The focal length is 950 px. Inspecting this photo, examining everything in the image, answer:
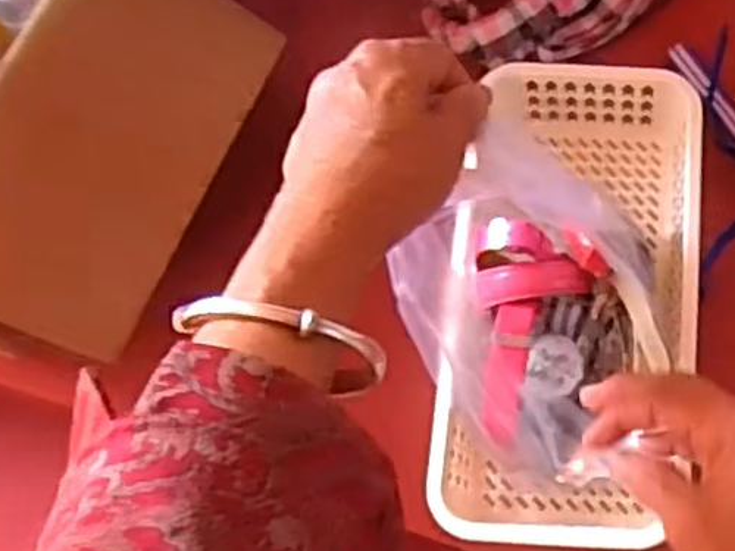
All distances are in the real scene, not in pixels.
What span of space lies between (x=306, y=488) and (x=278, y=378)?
0.104ft

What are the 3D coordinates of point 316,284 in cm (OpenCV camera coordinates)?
(-1.3, 0.3, 31.4)

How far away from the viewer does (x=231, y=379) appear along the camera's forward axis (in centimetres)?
27.0

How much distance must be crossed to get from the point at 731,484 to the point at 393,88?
194mm

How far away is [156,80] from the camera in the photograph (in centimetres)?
55.8

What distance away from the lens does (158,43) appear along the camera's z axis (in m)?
0.56

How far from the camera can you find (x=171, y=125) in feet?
1.85

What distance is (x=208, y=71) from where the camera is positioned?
1.865 feet

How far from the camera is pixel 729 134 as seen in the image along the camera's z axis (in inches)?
21.84

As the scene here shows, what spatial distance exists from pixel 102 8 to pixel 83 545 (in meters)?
0.37

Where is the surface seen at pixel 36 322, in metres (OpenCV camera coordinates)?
(-0.157, 0.025, 0.535)

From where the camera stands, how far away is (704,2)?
59.3 cm

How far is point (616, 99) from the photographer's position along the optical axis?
1.798 feet

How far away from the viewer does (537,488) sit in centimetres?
50.2

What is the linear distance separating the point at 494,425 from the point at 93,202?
0.792 feet

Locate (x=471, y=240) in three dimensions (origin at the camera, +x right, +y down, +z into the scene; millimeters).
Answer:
(58, -19, 519)

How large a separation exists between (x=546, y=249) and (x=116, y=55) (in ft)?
0.80
